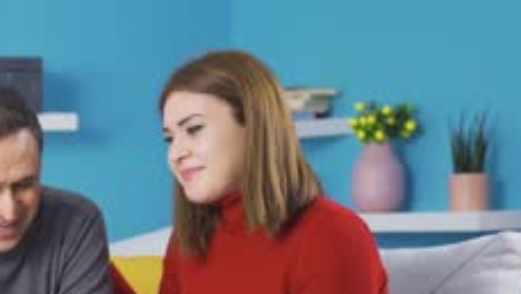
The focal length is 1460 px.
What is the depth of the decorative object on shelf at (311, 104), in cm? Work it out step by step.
Edges: (283, 93), (339, 92)
Physical span ≈ 16.1 cm
Span in pixels = sqrt((339 - 283)^2 + (93 - 92)^2) = 56 px
Depth = focal length * physical span / span in pixels = 1460 * 16.1 / 56 = 419.8 cm
